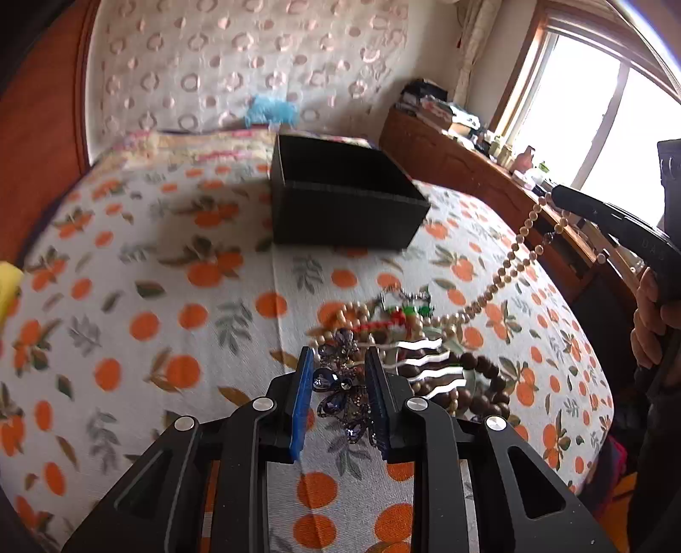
Could you estimate how far the spot at pixel x=133, y=249 is from the camera?
[a] 8.8 centimeters [b] 16.1 centimeters
[b] 16.1 centimeters
Note to self: check how much farther the spot at pixel x=556, y=308 is from the camera than the spot at pixel x=147, y=392.
[a] 26.4 centimeters [b] 17.7 centimeters [c] 39.3 centimeters
[b] 17.7 centimeters
distance from the spot at pixel x=137, y=272 to the spot at pixel x=315, y=88?
[a] 204.9 centimeters [b] 113.0 centimeters
[a] 204.9 centimeters
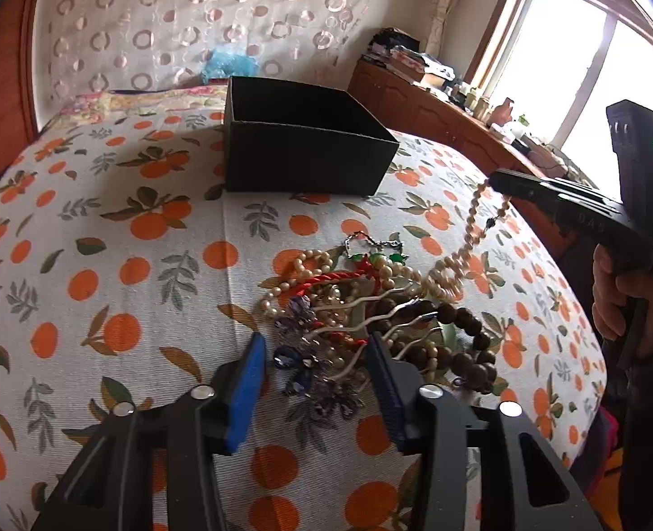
Could you estimate how far the spot at pixel x=251, y=100 is from the camera?
[a] 23.5 centimeters [b] 37.8 centimeters
[a] 23.5 centimeters
Note to self: check how much farther the spot at pixel x=267, y=76 is from the camera than the spot at pixel x=362, y=349.
[a] 80.2 centimeters [b] 150.9 centimeters [c] 284.0 centimeters [d] 534.5 centimeters
[b] 150.9 centimeters
distance from the spot at pixel x=267, y=76 to the black box at x=304, y=144?
[a] 43.3 centimeters [b] 199.4 centimeters [c] 428.0 centimeters [d] 92.9 centimeters
[b] 199.4 centimeters
